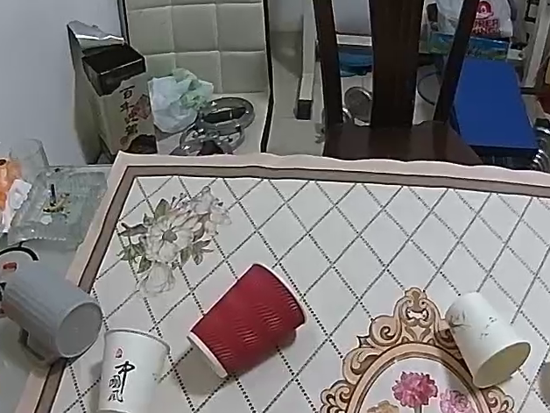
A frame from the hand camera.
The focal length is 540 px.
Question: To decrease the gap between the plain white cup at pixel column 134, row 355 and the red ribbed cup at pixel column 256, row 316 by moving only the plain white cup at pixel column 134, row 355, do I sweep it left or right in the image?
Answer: Right.

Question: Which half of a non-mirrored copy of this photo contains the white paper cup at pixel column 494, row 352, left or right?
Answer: Right.

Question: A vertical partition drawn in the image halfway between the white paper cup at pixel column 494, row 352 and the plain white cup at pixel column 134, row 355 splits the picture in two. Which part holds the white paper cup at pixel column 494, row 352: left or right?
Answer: Right.

